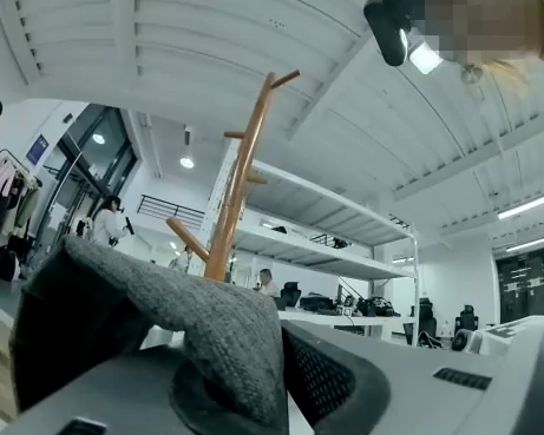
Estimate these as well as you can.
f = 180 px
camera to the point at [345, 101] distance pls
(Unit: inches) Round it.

Approximately 61 inches

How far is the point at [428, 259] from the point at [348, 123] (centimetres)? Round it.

Approximately 501 centimetres

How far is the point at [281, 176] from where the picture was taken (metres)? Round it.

Approximately 1.13 metres

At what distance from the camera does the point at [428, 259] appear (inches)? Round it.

Approximately 164 inches

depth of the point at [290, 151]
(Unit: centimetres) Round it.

Approximately 210 centimetres

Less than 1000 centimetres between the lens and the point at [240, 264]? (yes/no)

Yes

